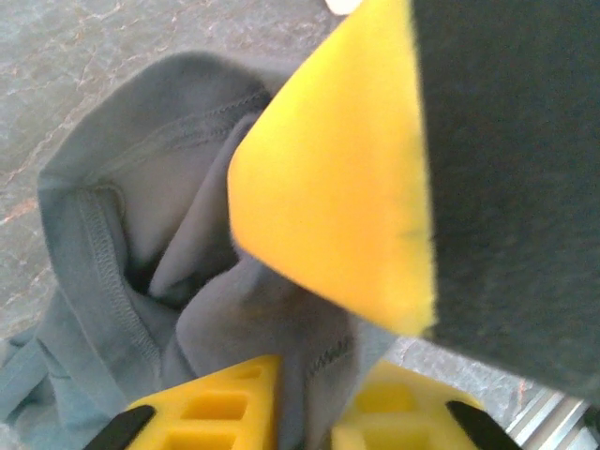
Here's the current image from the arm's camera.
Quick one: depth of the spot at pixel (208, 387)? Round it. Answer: ~7 cm
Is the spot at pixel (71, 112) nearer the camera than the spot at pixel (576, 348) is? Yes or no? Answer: no
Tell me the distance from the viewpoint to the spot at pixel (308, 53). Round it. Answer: ~43 cm
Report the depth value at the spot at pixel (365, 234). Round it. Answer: ~4 cm
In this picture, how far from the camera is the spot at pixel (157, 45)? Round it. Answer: ~37 cm
